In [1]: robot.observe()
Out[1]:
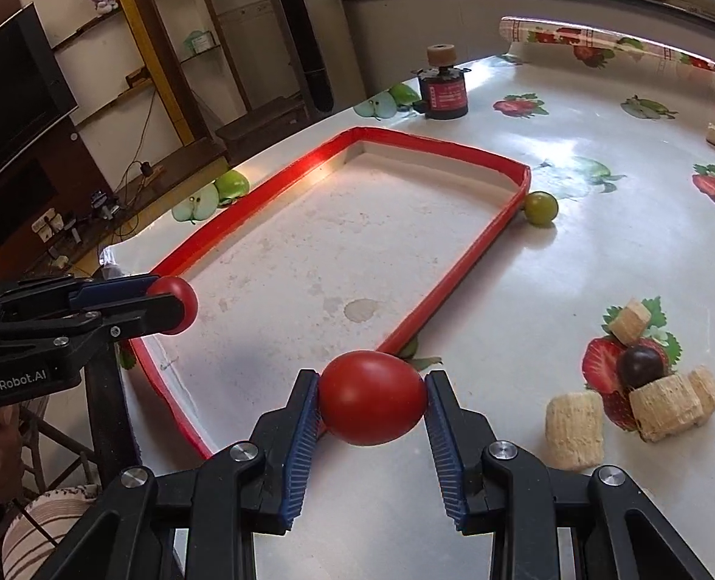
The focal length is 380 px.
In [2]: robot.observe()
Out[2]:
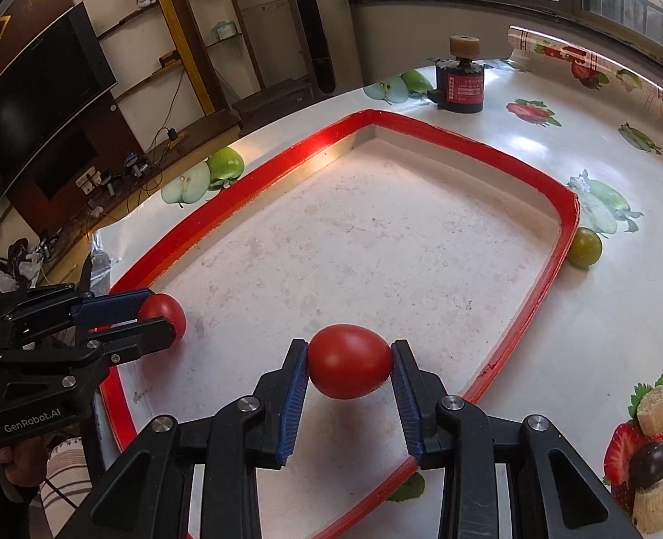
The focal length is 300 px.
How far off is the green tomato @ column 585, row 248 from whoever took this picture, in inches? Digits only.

5.2

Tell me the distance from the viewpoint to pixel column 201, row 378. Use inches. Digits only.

6.0

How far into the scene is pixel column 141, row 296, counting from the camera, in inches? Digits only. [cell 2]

6.2

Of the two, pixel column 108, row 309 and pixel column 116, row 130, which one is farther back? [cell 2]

pixel column 116, row 130

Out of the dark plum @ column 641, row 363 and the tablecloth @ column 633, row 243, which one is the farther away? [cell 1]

tablecloth

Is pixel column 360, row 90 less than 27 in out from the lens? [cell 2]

Yes.

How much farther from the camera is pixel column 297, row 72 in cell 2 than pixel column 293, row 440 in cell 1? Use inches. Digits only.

65.1

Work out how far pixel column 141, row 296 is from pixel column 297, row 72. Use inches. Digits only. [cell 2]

83.5

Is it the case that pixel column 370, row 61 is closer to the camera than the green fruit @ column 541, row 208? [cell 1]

No.

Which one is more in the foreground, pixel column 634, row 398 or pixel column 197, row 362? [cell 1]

pixel column 634, row 398

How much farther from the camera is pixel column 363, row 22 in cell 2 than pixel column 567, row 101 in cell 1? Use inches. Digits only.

40.4

